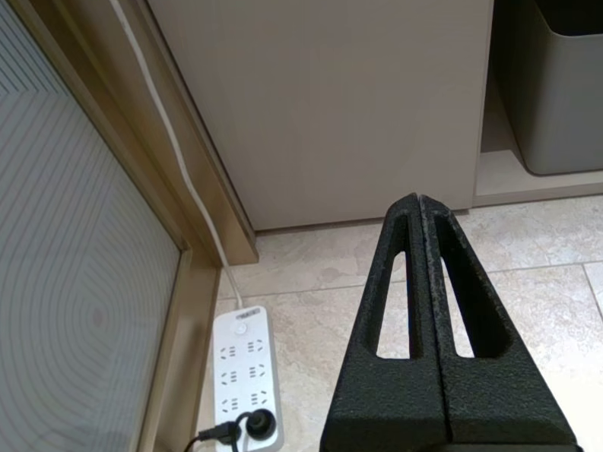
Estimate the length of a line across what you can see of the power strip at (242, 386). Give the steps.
Physical span ≈ 9.7 cm
Opposite edges: (214, 389), (278, 383)
Span in pixels = √((278 − 214)² + (389 − 383)²) = 64 px
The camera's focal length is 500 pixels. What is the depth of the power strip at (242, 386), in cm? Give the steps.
Distance from the camera = focal length × physical span ÷ span in pixels = 500 × 9.7 ÷ 64 = 75.8 cm
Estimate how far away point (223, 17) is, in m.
0.60
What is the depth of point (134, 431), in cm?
61.8
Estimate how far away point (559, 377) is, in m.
0.75
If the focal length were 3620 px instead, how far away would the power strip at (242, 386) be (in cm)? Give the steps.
Distance from the camera = focal length × physical span ÷ span in pixels = 3620 × 9.7 ÷ 64 = 548.7 cm
